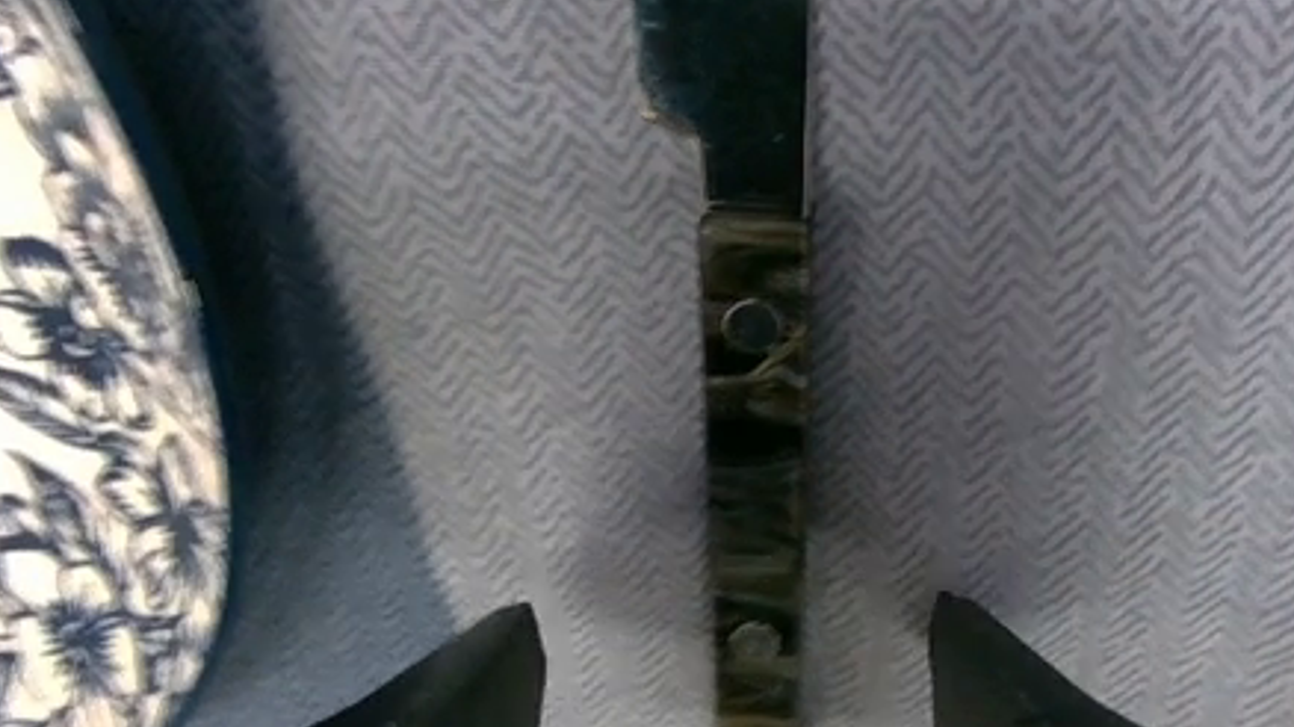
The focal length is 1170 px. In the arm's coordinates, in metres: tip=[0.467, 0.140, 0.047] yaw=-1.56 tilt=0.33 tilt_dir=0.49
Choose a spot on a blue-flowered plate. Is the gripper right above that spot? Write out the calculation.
Blue-flowered plate: pixel (25, 459)
Where the gripper would land: (737, 616)
Error right in the image ≈ -0.098 m
Error up in the image ≈ 0.015 m
Image right, in the arm's axes = (cos(yaw), sin(yaw)) = (cos(-1.56), sin(-1.56)) = (0.011, -1.000)
Image up, in the arm's axes = (-sin(yaw), cos(yaw)) = (1.000, 0.011)
Move = error right * image right + error up * image up = -0.098 * (0.011, -1.000) + 0.015 * (1.000, 0.011) = (0.014, 0.098) m
Target = tip + move = (0.467, 0.140) + (0.014, 0.098) = (0.481, 0.238) m
Distance to move = sqrt(0.014^2 + 0.098^2) = 0.099 m
Lined up (within 0.02 m)? 0.099 >= 0.02, so no
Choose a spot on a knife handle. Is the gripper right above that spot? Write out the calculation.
Knife handle: pixel (754, 255)
Where the gripper would land: (737, 616)
Error right in the image ≈ 0.004 m
Error up in the image ≈ 0.050 m
Image right, in the arm's axes = (cos(yaw), sin(yaw)) = (cos(-1.56), sin(-1.56)) = (0.011, -1.000)
Image up, in the arm's axes = (-sin(yaw), cos(yaw)) = (1.000, 0.011)
Move = error right * image right + error up * image up = 0.004 * (0.011, -1.000) + 0.050 * (1.000, 0.011) = (0.050, -0.003) m
Target = tip + move = (0.467, 0.140) + (0.050, -0.003) = (0.517, 0.137) m
Distance to move = sqrt(0.050^2 + (-0.003)^2) = 0.050 m
Lined up (within 0.02 m)? 0.050 >= 0.02, so no
